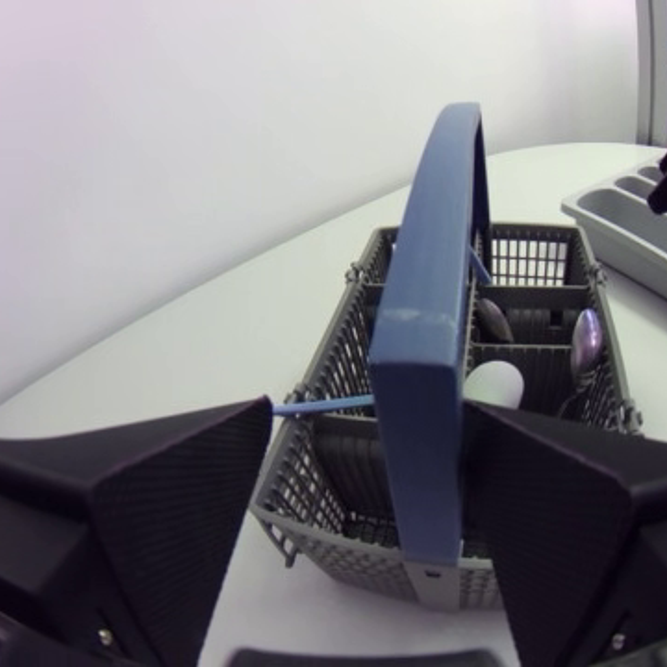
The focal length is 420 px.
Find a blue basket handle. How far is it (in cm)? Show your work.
Pixel: (419, 345)
Edges: (376, 326), (464, 335)
Size in pixels = sqrt((464 - 376)^2 + (335 - 326)^2) = 88 px
Physical size: about 1.6 cm
Distance = focal length * physical size / size in pixels = 420 * 1.6 / 88 = 7.6 cm
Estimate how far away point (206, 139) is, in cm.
46.9
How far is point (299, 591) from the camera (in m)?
0.21
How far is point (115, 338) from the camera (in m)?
0.47
